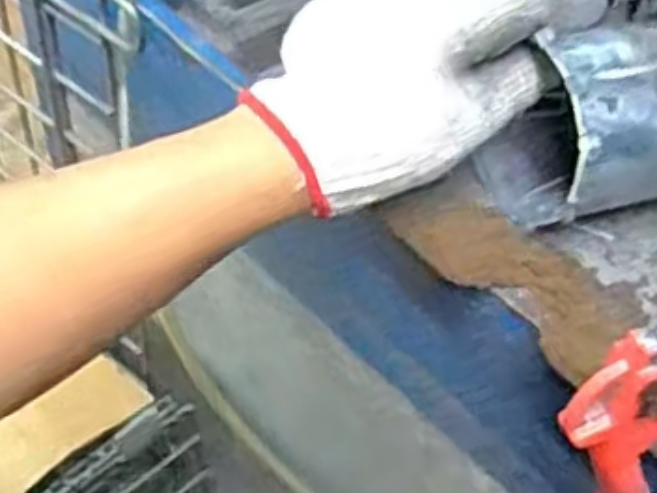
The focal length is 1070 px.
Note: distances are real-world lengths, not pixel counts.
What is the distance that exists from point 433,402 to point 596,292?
0.14 metres

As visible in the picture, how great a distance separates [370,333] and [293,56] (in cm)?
18.7

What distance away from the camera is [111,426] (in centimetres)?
81.5

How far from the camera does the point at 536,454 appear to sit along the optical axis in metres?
0.56

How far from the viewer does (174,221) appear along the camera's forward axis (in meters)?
0.46

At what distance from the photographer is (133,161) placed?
46.6cm

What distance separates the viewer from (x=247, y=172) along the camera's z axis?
1.512ft

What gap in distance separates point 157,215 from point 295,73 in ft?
0.33

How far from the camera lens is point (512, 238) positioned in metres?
0.52

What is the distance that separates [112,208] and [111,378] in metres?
0.42

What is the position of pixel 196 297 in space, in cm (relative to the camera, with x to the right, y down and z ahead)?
(-10.9, 4.2, 88.5)

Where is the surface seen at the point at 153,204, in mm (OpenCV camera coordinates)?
(-74, -18, 452)

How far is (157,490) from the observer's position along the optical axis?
0.90 meters

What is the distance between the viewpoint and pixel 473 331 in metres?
0.54

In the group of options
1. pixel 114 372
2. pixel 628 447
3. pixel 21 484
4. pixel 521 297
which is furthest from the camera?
pixel 114 372

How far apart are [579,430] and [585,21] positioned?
20.1cm

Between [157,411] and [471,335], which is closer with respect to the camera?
[471,335]

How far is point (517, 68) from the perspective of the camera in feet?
1.61

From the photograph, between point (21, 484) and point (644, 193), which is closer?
point (644, 193)

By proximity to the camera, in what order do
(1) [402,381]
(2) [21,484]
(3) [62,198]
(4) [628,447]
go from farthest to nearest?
(2) [21,484] → (1) [402,381] → (3) [62,198] → (4) [628,447]

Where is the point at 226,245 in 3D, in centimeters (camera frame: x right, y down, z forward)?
(-4.5, 0.0, 47.4)

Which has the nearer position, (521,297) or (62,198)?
(62,198)

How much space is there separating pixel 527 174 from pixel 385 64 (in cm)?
10.8
